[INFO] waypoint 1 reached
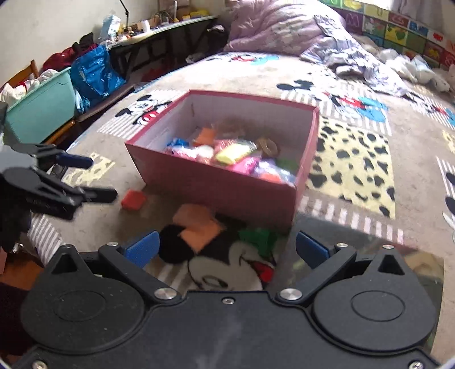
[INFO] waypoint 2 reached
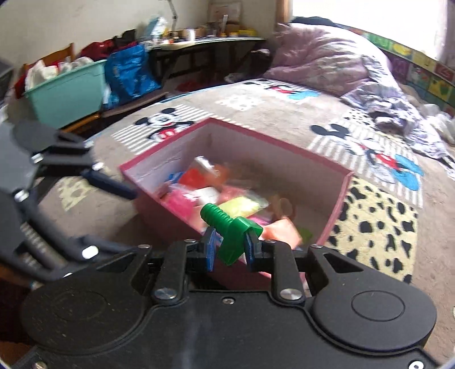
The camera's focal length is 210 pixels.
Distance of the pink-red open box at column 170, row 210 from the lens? About 21.6 cm from the camera.
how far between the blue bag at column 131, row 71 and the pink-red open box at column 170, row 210 Around 116.2 cm, point to point.
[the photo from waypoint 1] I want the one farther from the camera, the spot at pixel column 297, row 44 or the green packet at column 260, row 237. The spot at pixel column 297, row 44 is farther.
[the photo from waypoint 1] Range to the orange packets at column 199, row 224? Somewhere near 30.9 cm.
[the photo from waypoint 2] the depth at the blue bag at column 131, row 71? Estimated at 101.0 cm.
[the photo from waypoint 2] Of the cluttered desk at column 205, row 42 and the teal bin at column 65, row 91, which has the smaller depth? Looks like the teal bin.
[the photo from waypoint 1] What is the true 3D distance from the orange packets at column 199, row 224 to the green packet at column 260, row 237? Just about 9.2 cm.
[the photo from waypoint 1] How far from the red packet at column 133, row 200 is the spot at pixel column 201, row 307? Around 34.3 cm, point to point.
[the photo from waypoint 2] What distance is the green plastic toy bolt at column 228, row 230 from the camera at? Looks like 13.8 cm.
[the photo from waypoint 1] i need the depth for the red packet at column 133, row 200 Estimated at 35.4 cm.
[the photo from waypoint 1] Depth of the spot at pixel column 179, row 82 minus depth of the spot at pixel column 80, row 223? The spot at pixel column 179, row 82 is farther by 42.0 cm.
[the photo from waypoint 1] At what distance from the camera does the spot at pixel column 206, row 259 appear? Around 28.4 cm.
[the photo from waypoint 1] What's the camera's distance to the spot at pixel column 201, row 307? 5.2 cm, roughly.
